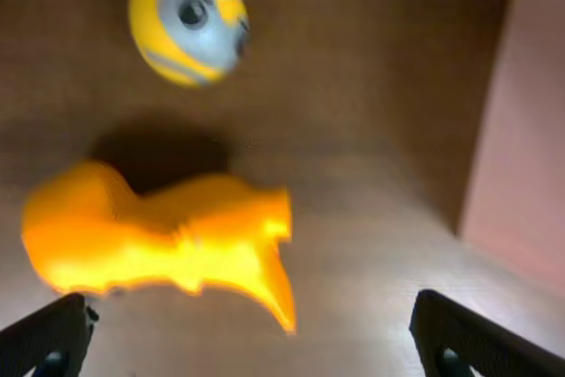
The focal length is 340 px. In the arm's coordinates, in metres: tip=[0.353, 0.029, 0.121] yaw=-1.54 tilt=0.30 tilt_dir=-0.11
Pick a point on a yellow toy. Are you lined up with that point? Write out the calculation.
Yellow toy: at (188, 31)
Spot straight below the gripper: (246, 234)
Gap right in the picture ~ -0.027 m
Gap up in the picture ~ 0.093 m
Picture right, in the arm's axes = (cos(yaw), sin(yaw)) = (cos(-1.54), sin(-1.54)) = (0.031, -1.000)
Picture up, in the arm's axes = (-sin(yaw), cos(yaw)) = (1.000, 0.031)
Move = gap right * picture right + gap up * picture up = -0.027 * (0.031, -1.000) + 0.093 * (1.000, 0.031) = (0.092, 0.030) m
Goal = tip + move = (0.353, 0.029) + (0.092, 0.030) = (0.445, 0.059) m
Length of the move = sqrt(0.092**2 + 0.030**2) = 0.097 m
Lined up (within 0.02 m)? 0.097 >= 0.02, so no
